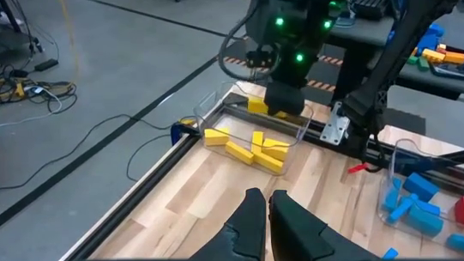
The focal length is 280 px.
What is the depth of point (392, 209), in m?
0.572
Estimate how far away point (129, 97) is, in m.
2.350
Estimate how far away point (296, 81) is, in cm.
44.6
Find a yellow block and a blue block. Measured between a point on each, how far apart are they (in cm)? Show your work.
Yellow block: at (216, 137), depth ≈ 68.8 cm
Blue block: at (460, 243), depth ≈ 52.0 cm
Difference across the image ≈ 52.0 cm
Depth difference = 68.8 − 52.0 = 16.8 cm
Straight-line distance = √(difference across the image² + depth difference²) = √(52.0² + 16.8²) = 54.6 cm
